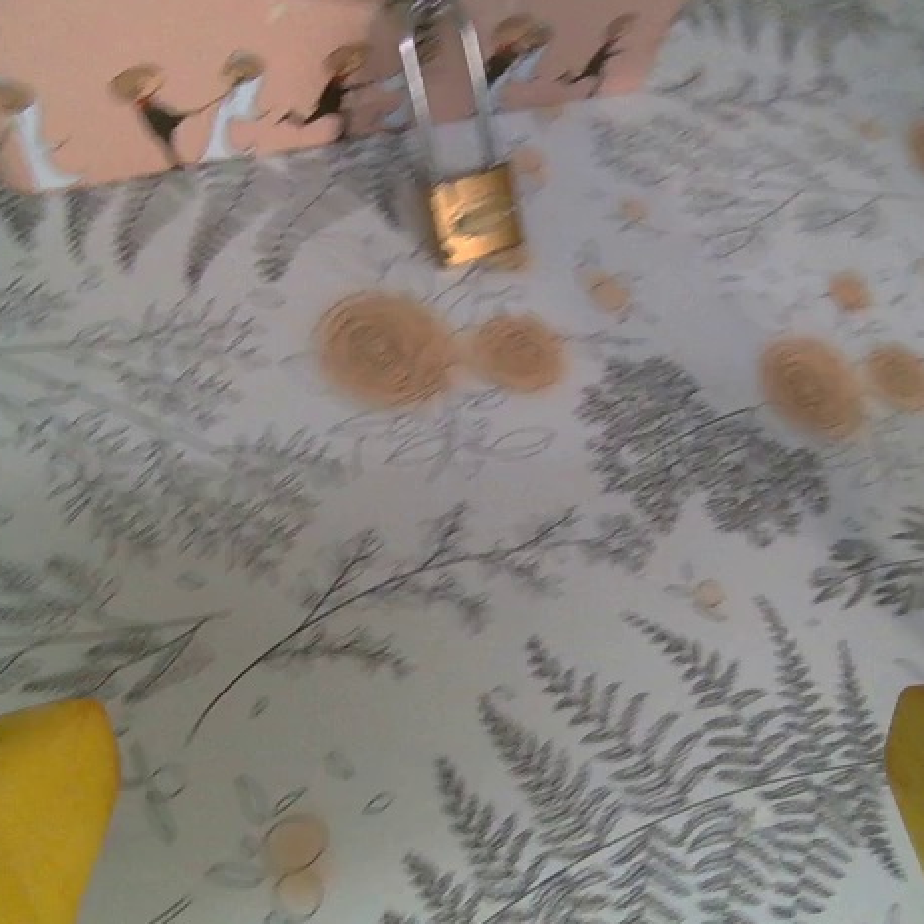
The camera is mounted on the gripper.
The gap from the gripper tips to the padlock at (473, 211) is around 6.9 inches.
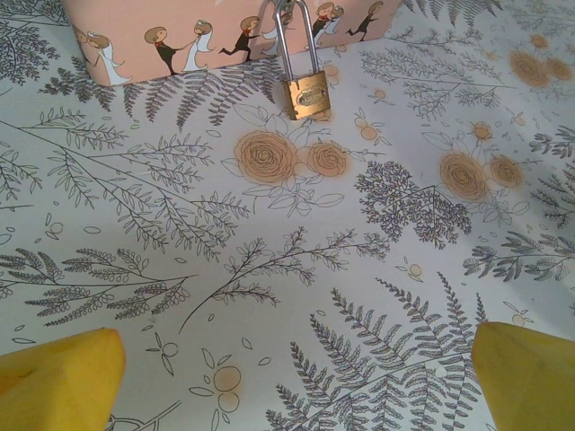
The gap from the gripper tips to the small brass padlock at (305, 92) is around 7.0 inches.
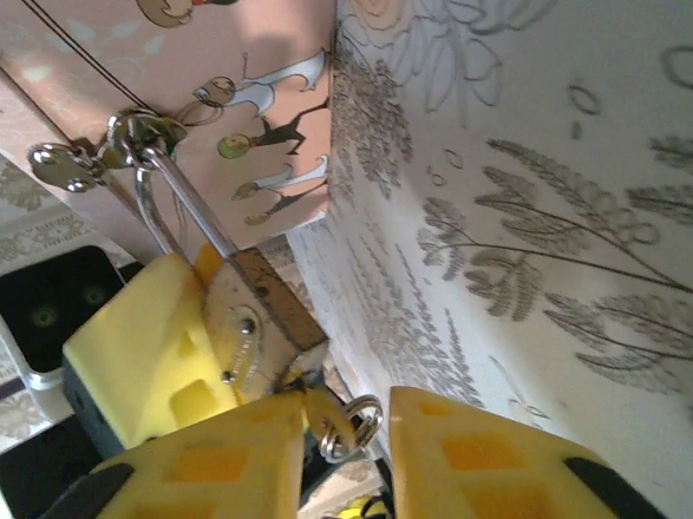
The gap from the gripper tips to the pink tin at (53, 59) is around 3.6 inches.
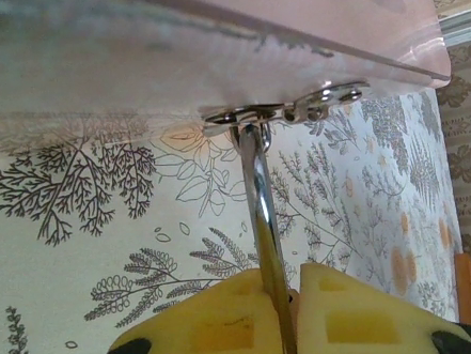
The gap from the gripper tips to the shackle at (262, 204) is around 1.2 inches.
